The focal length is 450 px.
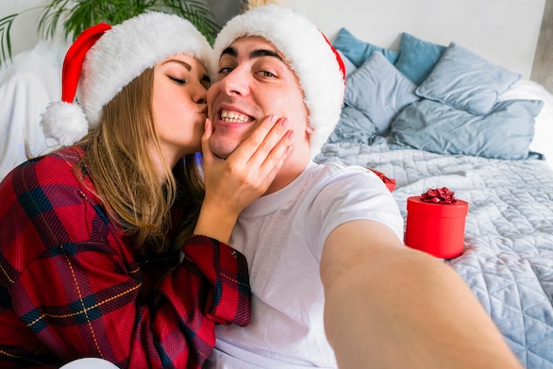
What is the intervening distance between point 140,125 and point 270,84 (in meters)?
0.33

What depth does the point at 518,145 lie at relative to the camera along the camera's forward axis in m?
2.61

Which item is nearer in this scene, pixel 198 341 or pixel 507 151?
pixel 198 341

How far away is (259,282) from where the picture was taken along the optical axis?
885mm

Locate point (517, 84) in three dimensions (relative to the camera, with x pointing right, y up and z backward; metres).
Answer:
(1.62, 0.67, -3.02)

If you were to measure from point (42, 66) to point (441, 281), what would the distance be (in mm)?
3026

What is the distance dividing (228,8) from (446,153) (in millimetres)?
2126

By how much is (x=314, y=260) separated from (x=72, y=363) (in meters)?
0.43

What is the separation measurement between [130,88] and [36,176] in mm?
354

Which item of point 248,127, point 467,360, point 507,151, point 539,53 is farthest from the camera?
point 539,53

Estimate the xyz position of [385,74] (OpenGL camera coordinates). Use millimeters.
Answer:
(758, 767, -3144)

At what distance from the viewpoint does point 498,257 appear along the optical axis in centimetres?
132

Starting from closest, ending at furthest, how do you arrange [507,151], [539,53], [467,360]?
1. [467,360]
2. [507,151]
3. [539,53]

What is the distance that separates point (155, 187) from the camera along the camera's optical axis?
109 cm

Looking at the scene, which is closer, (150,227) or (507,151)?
(150,227)

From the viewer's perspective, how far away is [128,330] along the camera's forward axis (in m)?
0.85

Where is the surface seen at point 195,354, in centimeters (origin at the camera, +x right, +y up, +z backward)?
(-16, -33, -88)

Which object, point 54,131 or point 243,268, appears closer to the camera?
point 243,268

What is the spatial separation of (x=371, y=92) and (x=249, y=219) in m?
2.29

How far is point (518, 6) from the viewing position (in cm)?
325

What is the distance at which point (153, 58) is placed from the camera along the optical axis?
3.74 ft

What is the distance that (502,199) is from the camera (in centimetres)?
193

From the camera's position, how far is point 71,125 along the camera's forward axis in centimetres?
109
